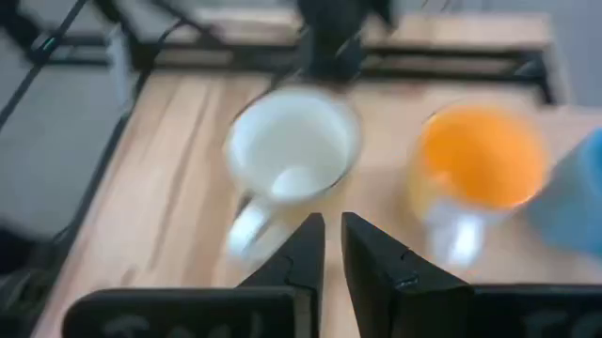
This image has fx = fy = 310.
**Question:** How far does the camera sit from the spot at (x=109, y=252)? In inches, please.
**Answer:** Estimated at 18.0 in.

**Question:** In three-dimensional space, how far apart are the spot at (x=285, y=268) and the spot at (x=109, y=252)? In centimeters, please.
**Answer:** Around 49.7 cm.

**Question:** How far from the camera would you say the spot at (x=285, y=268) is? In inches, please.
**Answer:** I'd estimate 2.6 in.

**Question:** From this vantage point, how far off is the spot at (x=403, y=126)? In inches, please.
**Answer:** The depth is 20.4 in.

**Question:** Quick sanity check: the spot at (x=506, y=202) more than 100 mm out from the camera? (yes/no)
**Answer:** yes

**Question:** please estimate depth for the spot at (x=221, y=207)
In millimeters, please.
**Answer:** Depth: 477 mm.

